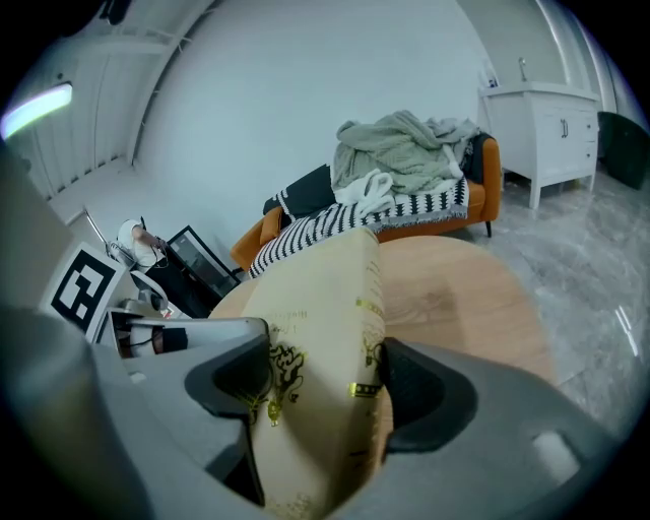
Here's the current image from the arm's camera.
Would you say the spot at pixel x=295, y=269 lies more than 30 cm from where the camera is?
no

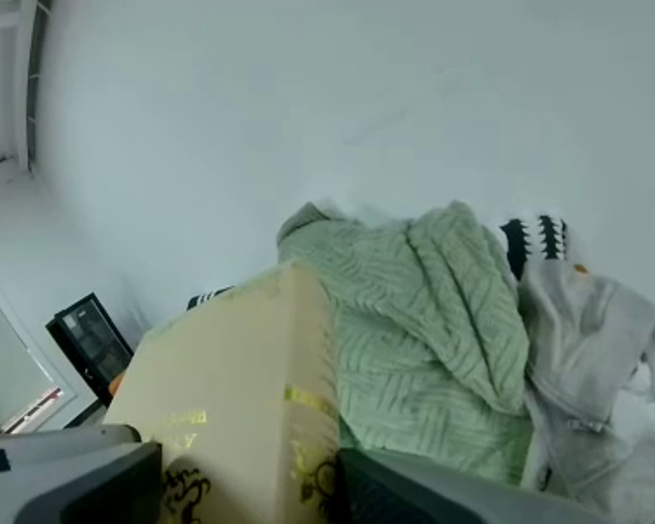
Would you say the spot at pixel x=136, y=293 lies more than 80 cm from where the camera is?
yes

